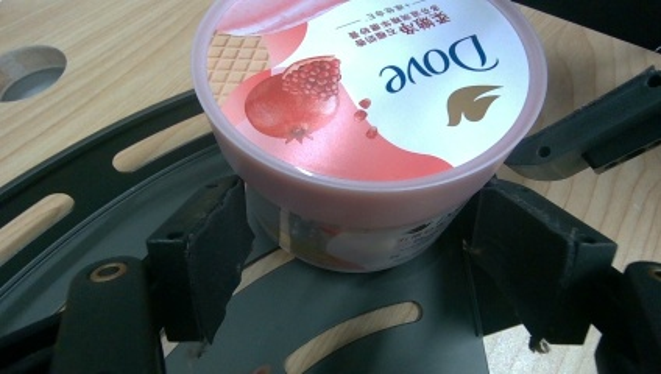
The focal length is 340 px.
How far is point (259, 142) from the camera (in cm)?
6.9
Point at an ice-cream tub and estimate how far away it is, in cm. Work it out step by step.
Location: (370, 97)
Edges: (215, 135), (524, 135)
Span in pixels = 524 − 215 = 309 px
Real span ≈ 6.5 cm
Distance = focal length × real span ÷ span in pixels = 340 × 6.5 ÷ 309 = 7.2 cm
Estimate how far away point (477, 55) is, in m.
0.080
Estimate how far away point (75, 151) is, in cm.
13.1
